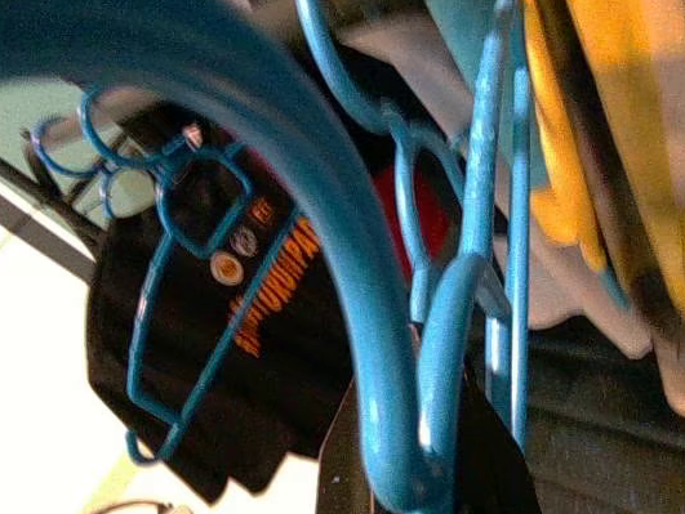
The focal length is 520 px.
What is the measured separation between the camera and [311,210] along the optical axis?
0.06m

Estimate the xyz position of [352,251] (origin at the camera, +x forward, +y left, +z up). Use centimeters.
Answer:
(6.2, -0.1, 0.1)

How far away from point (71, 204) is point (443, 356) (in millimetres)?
653

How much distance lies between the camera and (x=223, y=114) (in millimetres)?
56

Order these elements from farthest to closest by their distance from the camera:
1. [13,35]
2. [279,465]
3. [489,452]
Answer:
[279,465] > [489,452] > [13,35]

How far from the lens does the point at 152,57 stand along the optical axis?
54 millimetres

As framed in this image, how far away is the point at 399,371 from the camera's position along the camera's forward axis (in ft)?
0.20

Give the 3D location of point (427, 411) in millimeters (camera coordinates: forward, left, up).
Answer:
(63, -10, -19)

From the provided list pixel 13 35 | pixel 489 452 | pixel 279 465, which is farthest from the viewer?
pixel 279 465

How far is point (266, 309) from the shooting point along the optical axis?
2.011 feet

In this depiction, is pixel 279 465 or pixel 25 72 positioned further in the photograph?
pixel 279 465

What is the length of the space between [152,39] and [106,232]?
487 mm

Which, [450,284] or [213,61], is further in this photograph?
[450,284]

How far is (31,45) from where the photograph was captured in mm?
52

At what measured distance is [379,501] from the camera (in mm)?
63

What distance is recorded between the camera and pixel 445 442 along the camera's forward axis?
0.204 feet

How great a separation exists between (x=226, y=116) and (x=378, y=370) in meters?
0.03

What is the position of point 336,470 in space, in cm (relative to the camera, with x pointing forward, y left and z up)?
(7.3, 0.1, -3.1)

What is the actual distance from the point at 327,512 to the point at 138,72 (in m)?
0.06

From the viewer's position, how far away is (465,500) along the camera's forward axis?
67mm

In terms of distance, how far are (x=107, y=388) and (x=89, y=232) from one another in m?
0.20

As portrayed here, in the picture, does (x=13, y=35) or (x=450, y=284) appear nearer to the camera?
(x=13, y=35)
